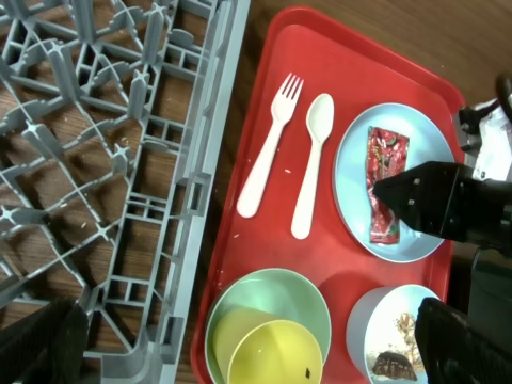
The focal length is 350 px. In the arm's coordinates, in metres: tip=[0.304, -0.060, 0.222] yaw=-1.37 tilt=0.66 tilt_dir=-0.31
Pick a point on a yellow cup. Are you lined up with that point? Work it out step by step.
Yellow cup: pixel (268, 353)
Going straight down, the gripper lands at: (158, 257)
Error right in the image ≈ 0.097 m
Error up in the image ≈ -0.087 m
Image right, in the arm's axes = (cos(yaw), sin(yaw)) = (cos(-1.37), sin(-1.37)) = (0.199, -0.980)
Image up, in the arm's axes = (-sin(yaw), cos(yaw)) = (0.980, 0.199)
Move = error right × image right + error up × image up = 0.097 × (0.199, -0.980) + (-0.087) × (0.980, 0.199) = (-0.066, -0.112) m
New position = tip + move = (0.304, -0.060) + (-0.066, -0.112) = (0.238, -0.172) m
Distance to move = √((-0.066)² + (-0.112)²) = 0.130 m
Lined up (within 0.02 m)? 0.130 ≥ 0.02, so no
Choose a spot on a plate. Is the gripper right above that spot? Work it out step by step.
Plate: pixel (392, 116)
Going straight down, the gripper lands at: (158, 257)
Error right in the image ≈ 0.265 m
Error up in the image ≈ 0.160 m
Image right, in the arm's axes = (cos(yaw), sin(yaw)) = (cos(-1.37), sin(-1.37)) = (0.199, -0.980)
Image up, in the arm's axes = (-sin(yaw), cos(yaw)) = (0.980, 0.199)
Move = error right × image right + error up × image up = 0.265 × (0.199, -0.980) + 0.160 × (0.980, 0.199) = (0.210, -0.228) m
New position = tip + move = (0.304, -0.060) + (0.210, -0.228) = (0.514, -0.288) m
Distance to move = √(0.210² + (-0.228)²) = 0.310 m
Lined up (within 0.02 m)? 0.310 ≥ 0.02, so no
